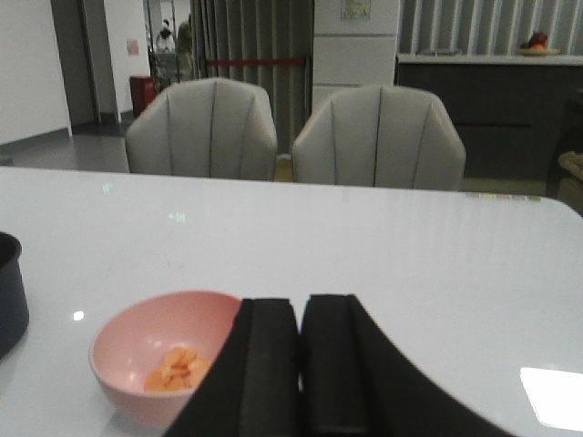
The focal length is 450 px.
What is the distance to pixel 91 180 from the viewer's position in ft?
3.106

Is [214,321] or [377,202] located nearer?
[214,321]

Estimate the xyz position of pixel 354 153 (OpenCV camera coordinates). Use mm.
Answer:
(194, -162, 1329)

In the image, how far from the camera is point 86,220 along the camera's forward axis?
741 mm

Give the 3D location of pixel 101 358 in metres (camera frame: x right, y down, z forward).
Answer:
(-0.143, 0.115, 0.345)

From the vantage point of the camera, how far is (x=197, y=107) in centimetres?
143.3

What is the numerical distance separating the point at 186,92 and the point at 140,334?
1.160m

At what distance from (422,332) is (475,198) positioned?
466mm

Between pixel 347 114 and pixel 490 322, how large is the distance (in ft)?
3.066

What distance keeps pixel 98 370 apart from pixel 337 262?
350 mm

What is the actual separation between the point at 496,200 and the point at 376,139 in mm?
548

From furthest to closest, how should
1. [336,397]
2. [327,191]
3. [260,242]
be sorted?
1. [327,191]
2. [260,242]
3. [336,397]

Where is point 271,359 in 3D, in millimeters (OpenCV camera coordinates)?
(-4, 30, 89)

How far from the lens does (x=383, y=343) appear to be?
0.091m

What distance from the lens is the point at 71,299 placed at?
0.515 metres

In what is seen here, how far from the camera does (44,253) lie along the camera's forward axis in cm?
62.7

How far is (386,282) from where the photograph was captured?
55.5cm

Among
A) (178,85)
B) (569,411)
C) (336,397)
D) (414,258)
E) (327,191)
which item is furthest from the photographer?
(178,85)

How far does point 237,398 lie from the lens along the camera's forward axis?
0.077 metres

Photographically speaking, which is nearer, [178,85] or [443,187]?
[443,187]

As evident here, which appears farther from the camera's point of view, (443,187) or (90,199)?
(443,187)

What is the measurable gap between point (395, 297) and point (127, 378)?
0.992ft

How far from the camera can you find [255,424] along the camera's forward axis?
73 mm
